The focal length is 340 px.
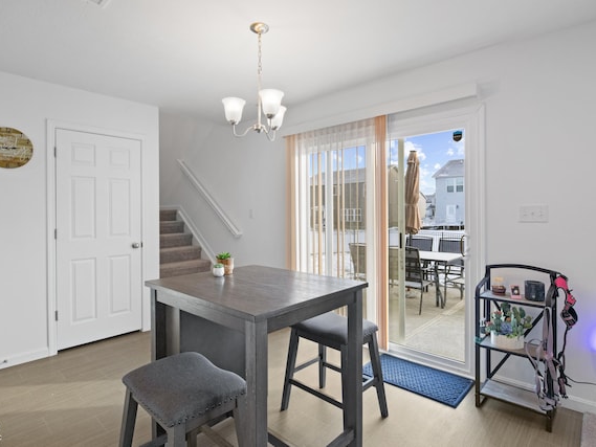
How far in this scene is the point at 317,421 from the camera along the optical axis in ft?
6.97

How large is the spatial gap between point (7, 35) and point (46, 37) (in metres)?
0.24

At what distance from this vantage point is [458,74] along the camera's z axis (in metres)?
2.62

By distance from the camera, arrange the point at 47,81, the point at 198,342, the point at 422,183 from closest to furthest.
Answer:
the point at 198,342
the point at 47,81
the point at 422,183

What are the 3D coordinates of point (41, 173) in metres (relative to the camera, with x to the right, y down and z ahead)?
(-2.29, -0.45, 3.05)

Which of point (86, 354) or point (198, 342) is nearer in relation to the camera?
point (198, 342)

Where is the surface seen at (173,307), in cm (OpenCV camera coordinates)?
(-67, 45, 184)

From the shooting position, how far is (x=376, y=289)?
311 cm

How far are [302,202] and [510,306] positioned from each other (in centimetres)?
209

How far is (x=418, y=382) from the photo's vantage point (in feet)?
8.46

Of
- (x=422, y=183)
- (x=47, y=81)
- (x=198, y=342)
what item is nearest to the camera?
(x=198, y=342)

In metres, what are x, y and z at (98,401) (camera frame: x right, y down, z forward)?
(-1.37, 1.23, 2.36)

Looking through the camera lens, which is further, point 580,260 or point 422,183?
point 422,183

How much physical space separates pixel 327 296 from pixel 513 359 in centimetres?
177

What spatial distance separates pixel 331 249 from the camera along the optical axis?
3434 millimetres

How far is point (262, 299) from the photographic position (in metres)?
1.50

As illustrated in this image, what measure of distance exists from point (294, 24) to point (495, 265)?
6.96 ft

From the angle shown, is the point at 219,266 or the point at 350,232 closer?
the point at 219,266

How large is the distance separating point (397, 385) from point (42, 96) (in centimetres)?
385

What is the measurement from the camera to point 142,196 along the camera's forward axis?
3.75 meters

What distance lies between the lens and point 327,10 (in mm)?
2006

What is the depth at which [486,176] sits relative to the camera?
2.52 meters

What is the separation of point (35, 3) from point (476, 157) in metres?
2.98
